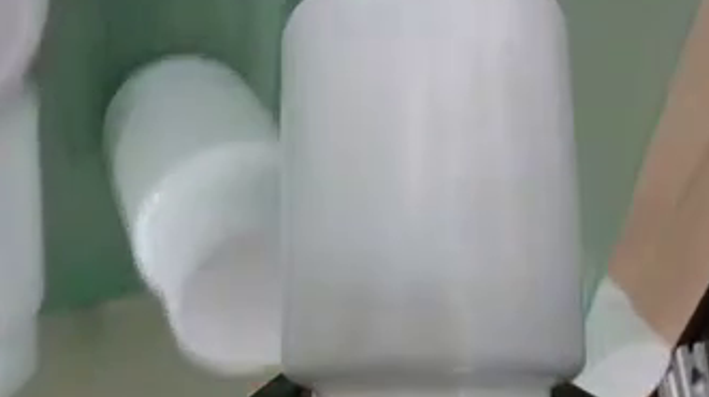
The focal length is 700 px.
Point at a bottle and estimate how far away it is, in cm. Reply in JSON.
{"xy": [432, 337], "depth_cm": 8.4}
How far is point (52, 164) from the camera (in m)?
0.17
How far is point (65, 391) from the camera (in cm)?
21.3
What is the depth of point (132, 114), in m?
0.15
